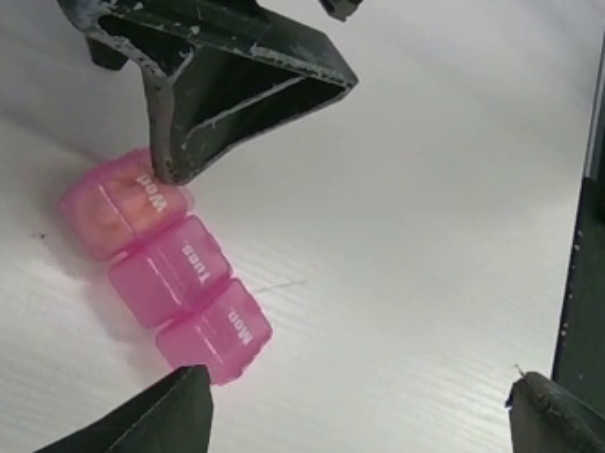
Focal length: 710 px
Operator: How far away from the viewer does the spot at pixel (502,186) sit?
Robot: ~39.2 centimetres
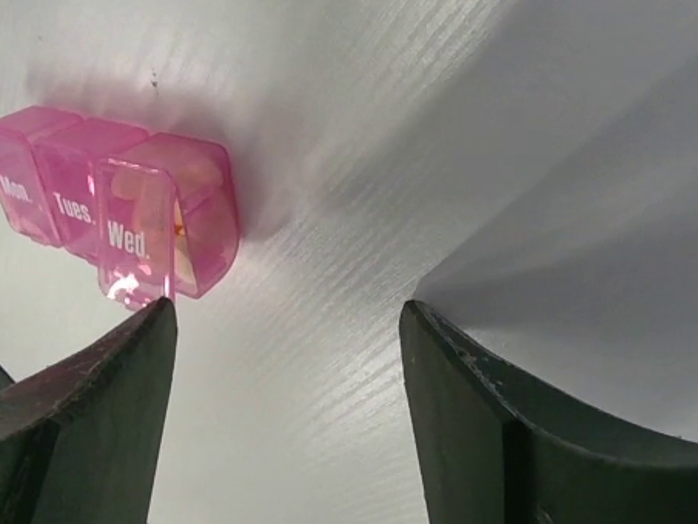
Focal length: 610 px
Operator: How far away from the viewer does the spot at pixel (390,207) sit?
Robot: ~14.0 centimetres
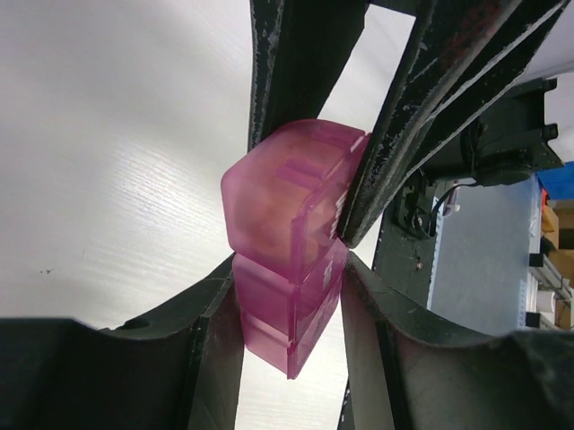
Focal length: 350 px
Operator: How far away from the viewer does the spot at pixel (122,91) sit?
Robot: ~21.1 centimetres
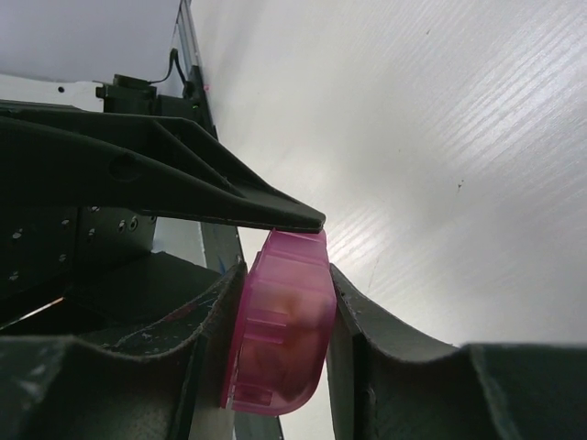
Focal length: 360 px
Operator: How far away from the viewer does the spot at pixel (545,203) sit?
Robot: ~14.5 centimetres
